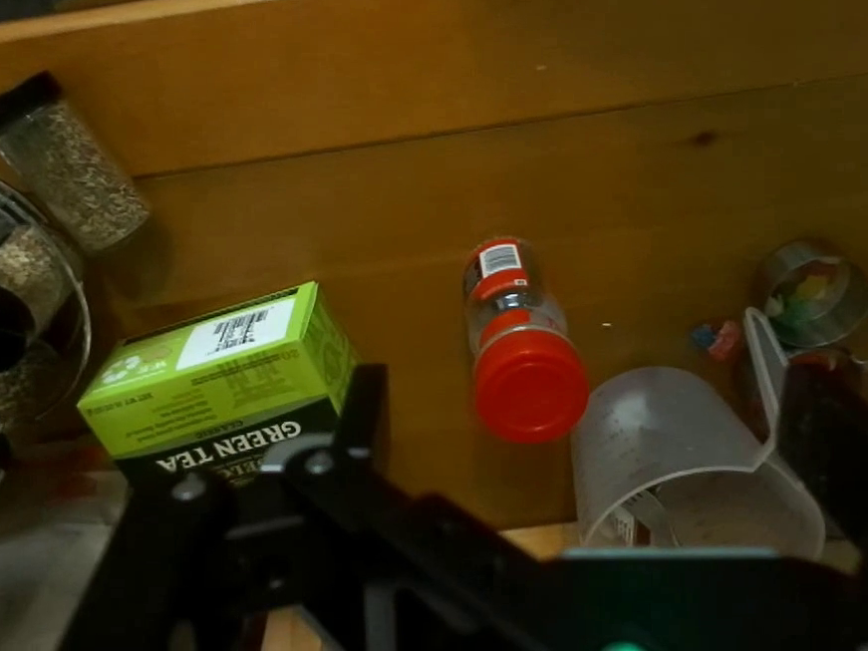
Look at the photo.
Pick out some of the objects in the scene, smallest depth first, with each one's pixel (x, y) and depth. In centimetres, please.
- glass spice jar: [531, 385], 33.5 cm
- clear plastic measuring cup: [660, 449], 39.9 cm
- green tea box: [211, 392], 40.5 cm

